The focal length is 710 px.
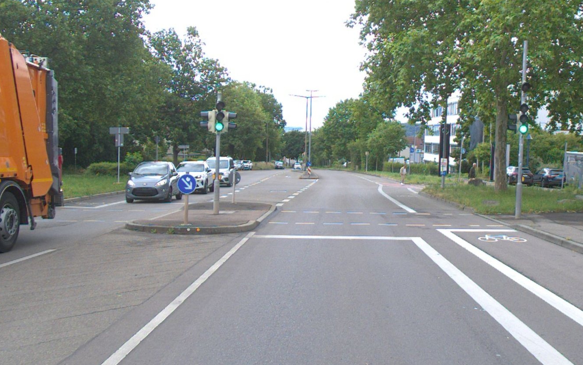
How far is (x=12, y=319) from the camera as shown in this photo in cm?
722

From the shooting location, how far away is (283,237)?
14400 mm

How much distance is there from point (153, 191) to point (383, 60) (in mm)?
9995

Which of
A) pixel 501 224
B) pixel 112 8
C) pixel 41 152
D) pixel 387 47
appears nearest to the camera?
pixel 41 152

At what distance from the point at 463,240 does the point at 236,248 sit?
15.1ft

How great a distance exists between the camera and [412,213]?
69.1ft

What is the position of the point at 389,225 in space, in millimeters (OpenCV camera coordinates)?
(2400, 1006, 17215)

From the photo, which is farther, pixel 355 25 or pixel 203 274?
pixel 355 25

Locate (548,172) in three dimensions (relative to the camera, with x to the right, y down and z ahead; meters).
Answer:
(19.73, -0.70, 52.89)

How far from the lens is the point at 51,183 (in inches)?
541

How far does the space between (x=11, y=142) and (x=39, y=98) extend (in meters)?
1.66

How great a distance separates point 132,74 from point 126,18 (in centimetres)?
328

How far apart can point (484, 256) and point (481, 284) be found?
2.86 metres

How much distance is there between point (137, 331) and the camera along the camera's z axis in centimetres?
660

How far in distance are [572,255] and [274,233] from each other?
20.6 ft

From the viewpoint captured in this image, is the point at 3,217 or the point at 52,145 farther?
the point at 52,145

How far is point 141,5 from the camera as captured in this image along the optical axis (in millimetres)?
41339

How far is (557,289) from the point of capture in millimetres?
8692

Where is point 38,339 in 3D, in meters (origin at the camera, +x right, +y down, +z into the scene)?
(-2.20, 1.31, 6.40)

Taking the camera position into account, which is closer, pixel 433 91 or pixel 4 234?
pixel 4 234

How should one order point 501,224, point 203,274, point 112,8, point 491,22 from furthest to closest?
point 112,8 > point 491,22 > point 501,224 > point 203,274

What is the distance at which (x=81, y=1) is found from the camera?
42111 millimetres

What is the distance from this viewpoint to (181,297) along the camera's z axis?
8.14 m
